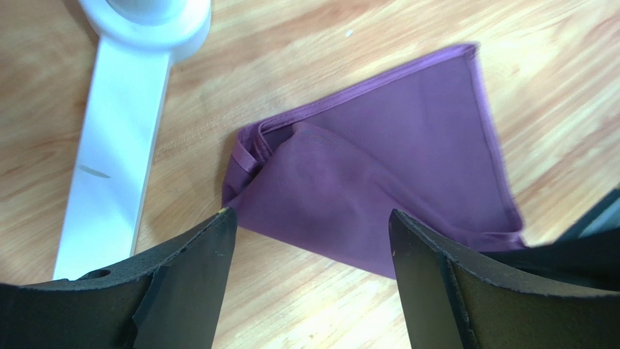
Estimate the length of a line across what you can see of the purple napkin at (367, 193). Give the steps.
True size ≈ 13.8 cm
Opposite edges: (340, 91), (389, 276)
Apparent size = √((389 − 340)² + (276 − 91)²) = 191 px
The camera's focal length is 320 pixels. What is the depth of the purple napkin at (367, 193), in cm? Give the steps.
Depth = focal length × true size / apparent size = 320 × 13.8 / 191 = 23.1 cm
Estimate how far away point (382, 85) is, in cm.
22.1
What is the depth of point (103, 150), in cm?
14.5
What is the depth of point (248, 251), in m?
0.19
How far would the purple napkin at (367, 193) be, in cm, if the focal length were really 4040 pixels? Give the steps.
Depth = focal length × true size / apparent size = 4040 × 13.8 / 191 = 291.9 cm
